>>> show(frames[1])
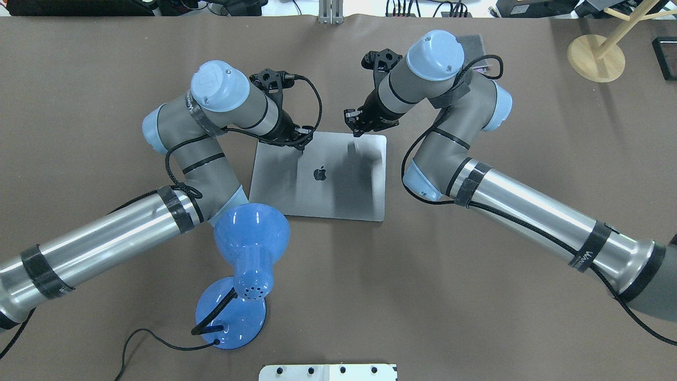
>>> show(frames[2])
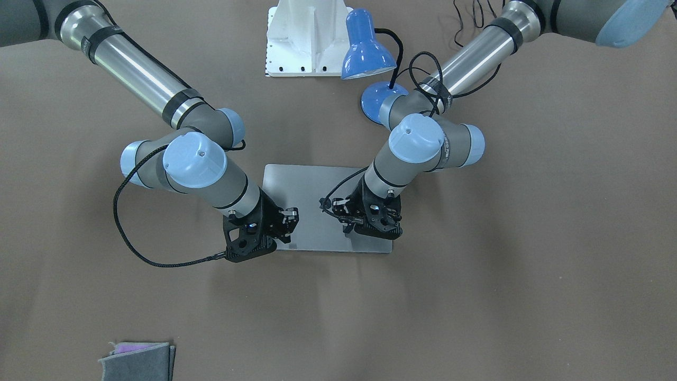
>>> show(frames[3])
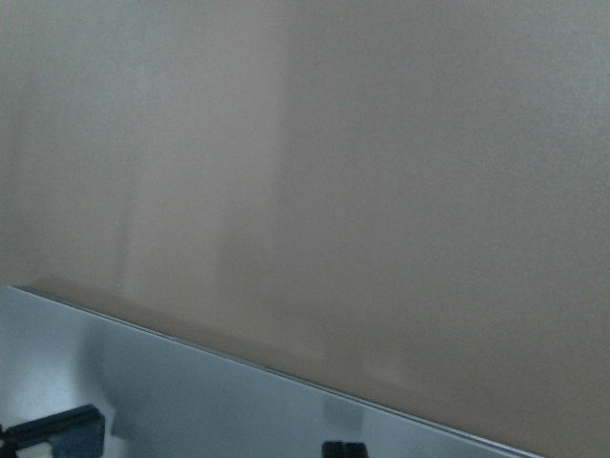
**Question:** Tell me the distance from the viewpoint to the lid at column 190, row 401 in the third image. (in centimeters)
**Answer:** approx. 21.9 cm

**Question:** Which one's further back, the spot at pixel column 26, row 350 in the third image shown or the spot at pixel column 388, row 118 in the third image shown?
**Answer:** the spot at pixel column 26, row 350 in the third image shown

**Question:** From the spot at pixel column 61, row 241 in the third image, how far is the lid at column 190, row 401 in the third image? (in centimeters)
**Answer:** approx. 13.3 cm

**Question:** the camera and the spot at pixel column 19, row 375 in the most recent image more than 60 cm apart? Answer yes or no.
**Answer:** no

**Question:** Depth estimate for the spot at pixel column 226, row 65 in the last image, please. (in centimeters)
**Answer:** approx. 24.5 cm

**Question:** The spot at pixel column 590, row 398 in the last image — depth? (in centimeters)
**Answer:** approx. 16.6 cm

